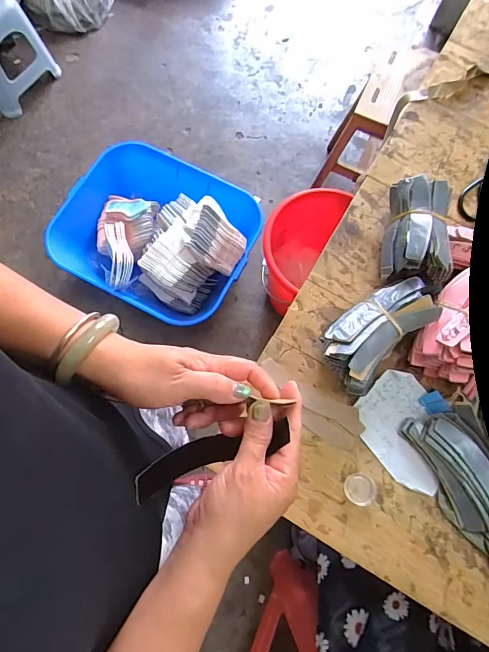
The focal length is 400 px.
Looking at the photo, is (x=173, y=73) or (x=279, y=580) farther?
(x=173, y=73)

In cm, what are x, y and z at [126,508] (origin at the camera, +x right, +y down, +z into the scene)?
(-8.7, 13.5, 29.8)

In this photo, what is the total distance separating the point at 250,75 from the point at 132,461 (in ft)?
5.847

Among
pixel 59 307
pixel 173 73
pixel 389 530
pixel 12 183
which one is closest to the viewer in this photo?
pixel 59 307

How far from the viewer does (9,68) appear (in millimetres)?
1646

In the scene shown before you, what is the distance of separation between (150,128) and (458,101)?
3.657ft

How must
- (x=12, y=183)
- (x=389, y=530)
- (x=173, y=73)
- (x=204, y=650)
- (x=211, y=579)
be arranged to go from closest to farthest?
(x=211, y=579), (x=389, y=530), (x=204, y=650), (x=12, y=183), (x=173, y=73)

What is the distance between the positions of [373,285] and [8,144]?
1535 millimetres

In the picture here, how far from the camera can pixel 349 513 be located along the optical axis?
59.7cm

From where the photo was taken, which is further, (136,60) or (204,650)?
(136,60)

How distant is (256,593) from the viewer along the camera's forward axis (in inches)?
45.63

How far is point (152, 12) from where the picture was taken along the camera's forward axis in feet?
5.819

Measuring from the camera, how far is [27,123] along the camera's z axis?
5.208 feet

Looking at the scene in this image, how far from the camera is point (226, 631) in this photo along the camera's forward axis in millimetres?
1125

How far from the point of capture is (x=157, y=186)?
1.365 meters

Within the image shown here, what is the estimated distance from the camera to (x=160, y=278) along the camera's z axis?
1209mm

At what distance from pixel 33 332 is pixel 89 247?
3.688ft

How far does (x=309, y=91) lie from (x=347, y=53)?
0.221m

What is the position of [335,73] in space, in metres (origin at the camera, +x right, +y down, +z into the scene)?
(0.379, -1.050, 1.677)

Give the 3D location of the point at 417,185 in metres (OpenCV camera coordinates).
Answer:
(0.293, -0.238, 0.686)

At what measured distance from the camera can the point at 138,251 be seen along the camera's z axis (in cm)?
130.9

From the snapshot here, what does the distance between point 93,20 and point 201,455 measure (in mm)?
1980

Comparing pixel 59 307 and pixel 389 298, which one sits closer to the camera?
pixel 59 307
